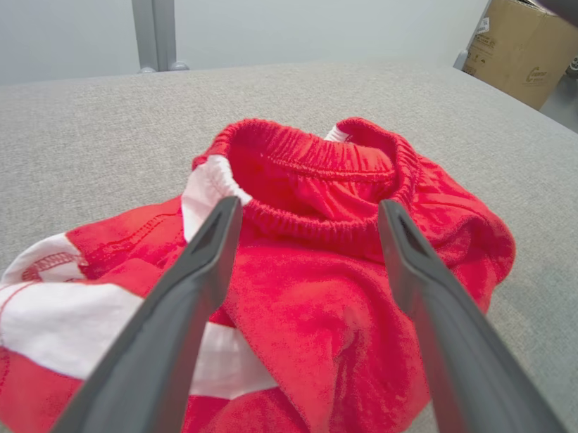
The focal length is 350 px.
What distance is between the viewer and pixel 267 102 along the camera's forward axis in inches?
12.44

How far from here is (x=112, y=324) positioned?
0.11 metres

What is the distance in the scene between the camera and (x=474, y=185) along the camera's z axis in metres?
0.28

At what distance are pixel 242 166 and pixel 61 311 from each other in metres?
0.08

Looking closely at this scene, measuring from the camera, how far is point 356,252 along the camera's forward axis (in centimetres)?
13.9

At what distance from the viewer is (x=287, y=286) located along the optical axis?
0.414ft

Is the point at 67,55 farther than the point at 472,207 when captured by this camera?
Yes

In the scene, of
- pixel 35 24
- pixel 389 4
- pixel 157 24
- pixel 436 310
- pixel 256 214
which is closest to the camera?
pixel 436 310

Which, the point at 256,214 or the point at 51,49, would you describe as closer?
the point at 256,214

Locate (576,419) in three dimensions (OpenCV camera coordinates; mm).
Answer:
(149, 107, 175)

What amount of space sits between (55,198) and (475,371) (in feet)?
0.71

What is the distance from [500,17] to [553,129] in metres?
0.80

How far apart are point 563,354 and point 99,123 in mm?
340

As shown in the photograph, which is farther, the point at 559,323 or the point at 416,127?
the point at 416,127

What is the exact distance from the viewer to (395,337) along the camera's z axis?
0.13 m

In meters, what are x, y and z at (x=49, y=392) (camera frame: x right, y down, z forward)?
(-0.079, 0.059, 0.117)

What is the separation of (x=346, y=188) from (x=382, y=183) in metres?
0.02

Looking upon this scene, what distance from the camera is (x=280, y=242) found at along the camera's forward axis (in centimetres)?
13.5

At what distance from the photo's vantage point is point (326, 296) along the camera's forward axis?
125 millimetres

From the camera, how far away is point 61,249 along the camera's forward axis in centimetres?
13.5

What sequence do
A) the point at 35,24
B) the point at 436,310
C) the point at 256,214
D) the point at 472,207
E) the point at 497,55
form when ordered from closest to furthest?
1. the point at 436,310
2. the point at 256,214
3. the point at 472,207
4. the point at 35,24
5. the point at 497,55

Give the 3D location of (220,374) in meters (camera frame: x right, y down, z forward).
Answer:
(-0.024, 0.055, 0.124)

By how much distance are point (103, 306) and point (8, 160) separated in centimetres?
16.3
